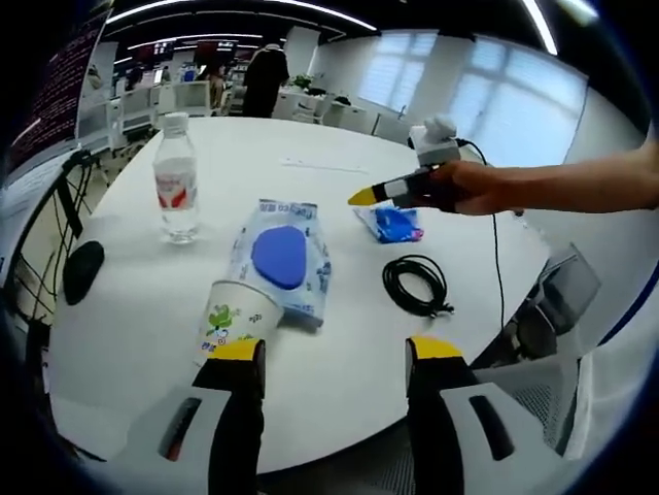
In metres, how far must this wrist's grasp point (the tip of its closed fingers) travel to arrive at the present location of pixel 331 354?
0.106

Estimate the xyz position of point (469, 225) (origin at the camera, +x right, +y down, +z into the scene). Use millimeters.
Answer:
(427, -66, 605)

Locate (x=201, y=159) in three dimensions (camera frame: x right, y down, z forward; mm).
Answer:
(-339, -218, 441)

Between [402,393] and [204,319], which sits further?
[402,393]

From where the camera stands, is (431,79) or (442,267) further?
(431,79)

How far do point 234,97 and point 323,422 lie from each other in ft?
10.261

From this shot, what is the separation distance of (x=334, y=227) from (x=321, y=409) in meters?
0.285

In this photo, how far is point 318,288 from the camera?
26.1 centimetres

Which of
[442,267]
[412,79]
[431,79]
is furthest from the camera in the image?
[412,79]

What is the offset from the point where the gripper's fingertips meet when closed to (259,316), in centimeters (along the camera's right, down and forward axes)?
(-6.0, 0.7, 4.1)

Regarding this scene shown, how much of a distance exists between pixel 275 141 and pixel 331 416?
0.730m

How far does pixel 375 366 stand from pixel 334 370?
47 millimetres

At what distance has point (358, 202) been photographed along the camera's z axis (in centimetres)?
31.8

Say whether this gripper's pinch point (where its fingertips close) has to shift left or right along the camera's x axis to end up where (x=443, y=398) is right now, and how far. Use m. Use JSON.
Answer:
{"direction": "right", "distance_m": 0.040}

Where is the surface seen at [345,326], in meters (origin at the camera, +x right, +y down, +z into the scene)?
(0.011, 0.093, 0.240)

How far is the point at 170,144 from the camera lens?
16.5cm

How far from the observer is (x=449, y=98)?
2148 mm

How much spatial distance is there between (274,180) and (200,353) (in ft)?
1.270

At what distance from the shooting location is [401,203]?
0.994 feet

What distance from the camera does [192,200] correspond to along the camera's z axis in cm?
22.3

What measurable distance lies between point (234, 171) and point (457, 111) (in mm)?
2921

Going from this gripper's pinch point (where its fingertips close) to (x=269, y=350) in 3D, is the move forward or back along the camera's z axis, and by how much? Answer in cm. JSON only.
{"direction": "forward", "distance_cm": 6.8}

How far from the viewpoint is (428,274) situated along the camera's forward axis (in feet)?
1.119

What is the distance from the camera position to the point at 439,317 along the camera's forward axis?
28.8cm

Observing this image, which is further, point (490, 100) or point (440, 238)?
point (490, 100)

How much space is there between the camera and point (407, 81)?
2.668m

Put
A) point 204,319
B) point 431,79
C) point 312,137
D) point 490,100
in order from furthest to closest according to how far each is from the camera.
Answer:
point 431,79 → point 490,100 → point 312,137 → point 204,319
